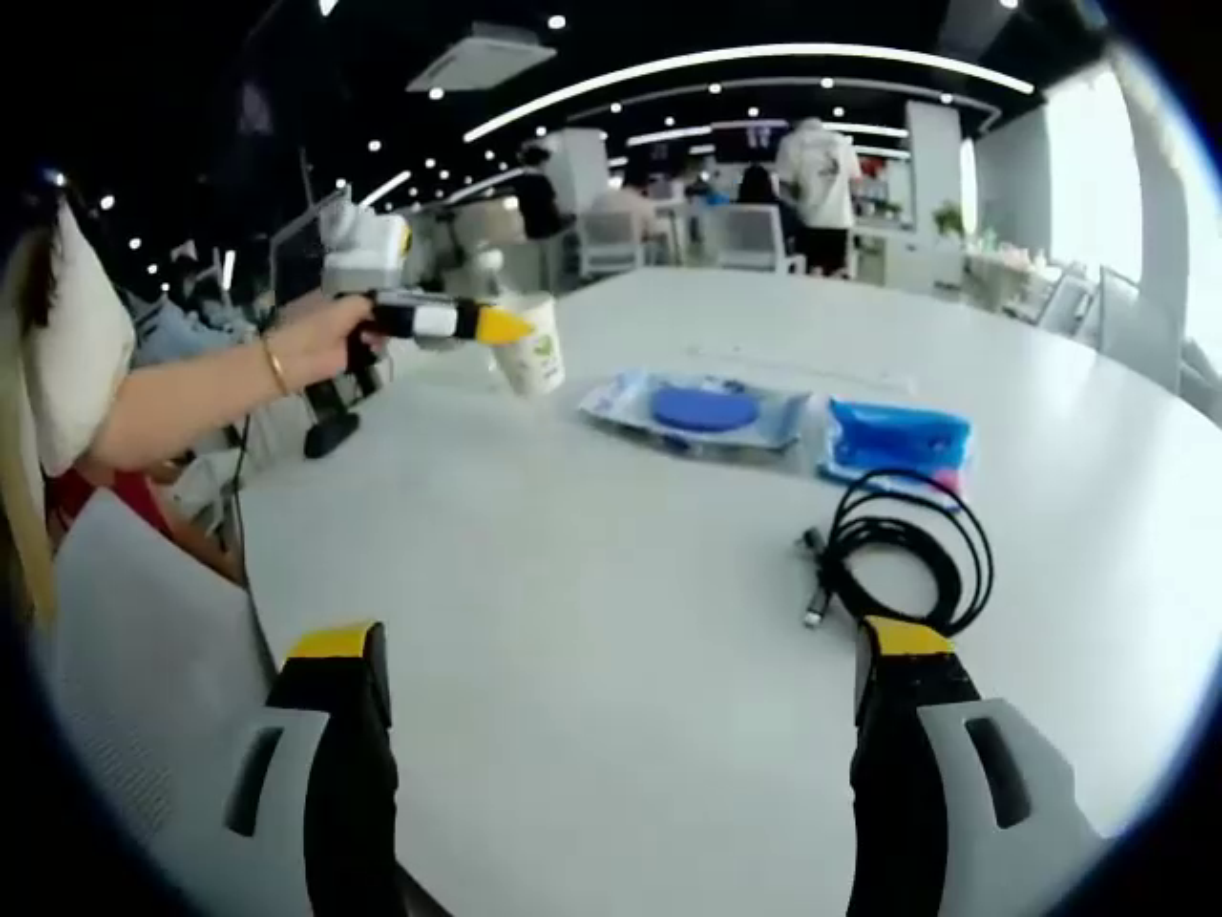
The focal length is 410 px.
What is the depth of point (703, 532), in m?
0.263
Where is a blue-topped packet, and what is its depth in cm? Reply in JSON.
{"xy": [621, 402], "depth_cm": 41.2}
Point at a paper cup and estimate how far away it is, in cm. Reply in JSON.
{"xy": [531, 363], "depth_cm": 34.3}
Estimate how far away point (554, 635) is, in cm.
21.1
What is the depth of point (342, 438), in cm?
45.9
